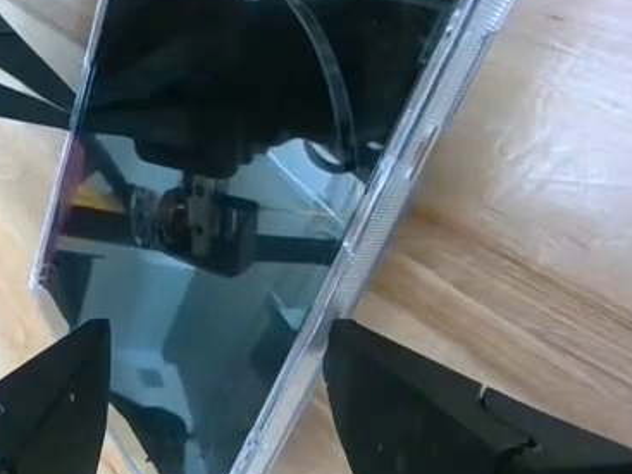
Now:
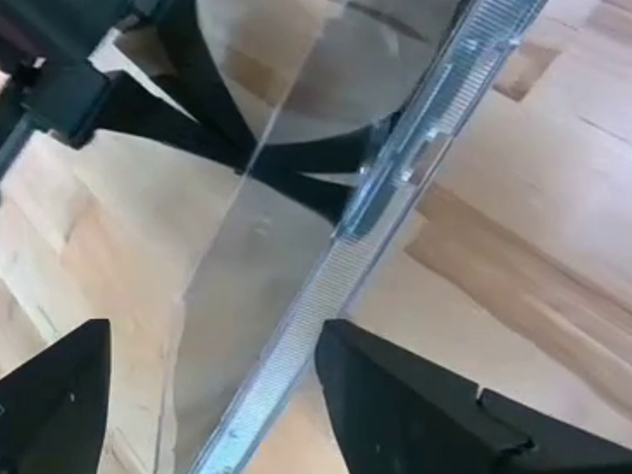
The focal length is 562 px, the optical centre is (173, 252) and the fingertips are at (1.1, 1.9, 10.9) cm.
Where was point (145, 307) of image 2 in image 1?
[29, 311]
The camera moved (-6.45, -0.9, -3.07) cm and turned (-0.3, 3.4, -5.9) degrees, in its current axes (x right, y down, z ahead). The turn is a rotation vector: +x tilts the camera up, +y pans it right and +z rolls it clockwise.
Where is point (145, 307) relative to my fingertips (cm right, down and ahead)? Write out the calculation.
In image 1: (29, 311)
Lens distortion: small
With the camera's turn undone = (29, 311) rotated by (0.3, -3.4, 5.9) degrees = (-12, 292)
Disparity in x = -12 - 145 = -157 px
Pixels from centre = -12 - 173 = -185 px
Depth = (focal length * move right - pixels from centre * move ahead) / disparity = (562 * (-6.45) - (-185) * (-3.07)) / (-157) = (-3624.9 - 567.95) / (-157) = -4192.85 / (-157) = 26.7 cm
Right of the camera = (x - centre x) * depth / focal length = (145 - 173) * 26.7 / 562 = -1.3 cm
Down from the camera = (y - centre y) * depth / focal length = (307 - 252) * 26.7 / 562 = 2.6 cm
From the fingertips = (right, down, depth) - fingertips = (-1.3, 2.6, 26.7) - (1.1, 1.9, 10.9) = (-2.4, 0.7, 15.8) cm
Would the fingertips close on that exact spot? no
